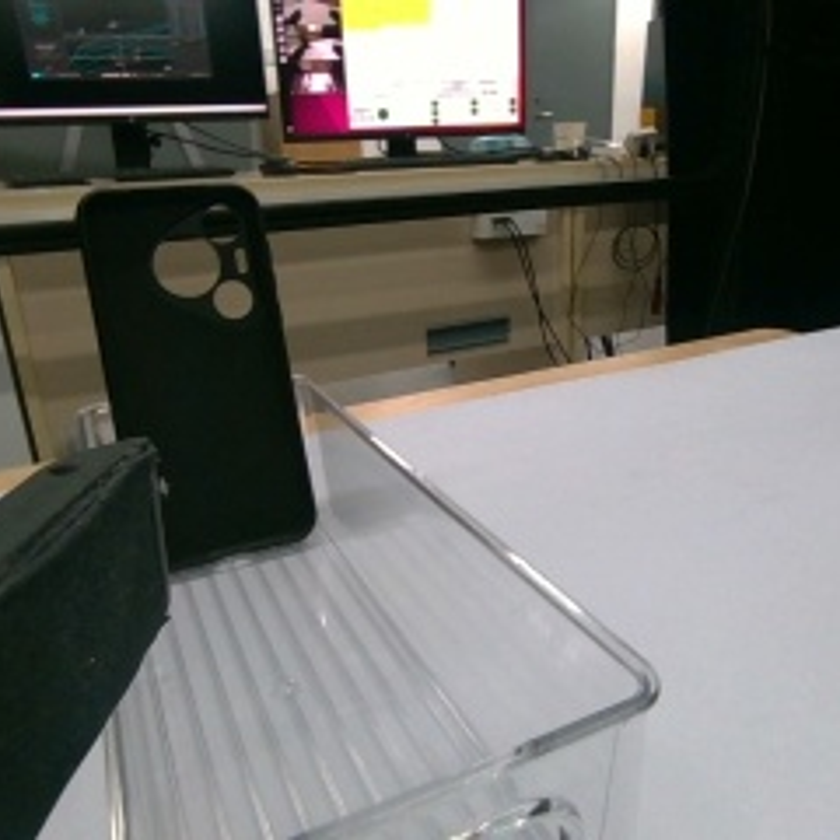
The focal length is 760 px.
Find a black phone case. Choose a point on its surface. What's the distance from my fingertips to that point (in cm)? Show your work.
Where the fingertips would meet: pixel (507, 469), depth: about 11.4 cm
Black phone case: pixel (197, 362), depth: about 33.6 cm
Ahead = object depth - fingertip depth = 33.6 - 11.4 = 22.2 cm
Right of the fingertips: about -11.8 cm
Down from the fingertips: about -3.3 cm
Distance = sqrt(ahead^2 + right^2 + down^2) = sqrt(22.2^2 + (-11.8)^2 + (-3.3)^2) = 25.4 cm
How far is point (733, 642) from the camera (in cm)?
27.6
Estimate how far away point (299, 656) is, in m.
0.274
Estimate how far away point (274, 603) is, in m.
0.307
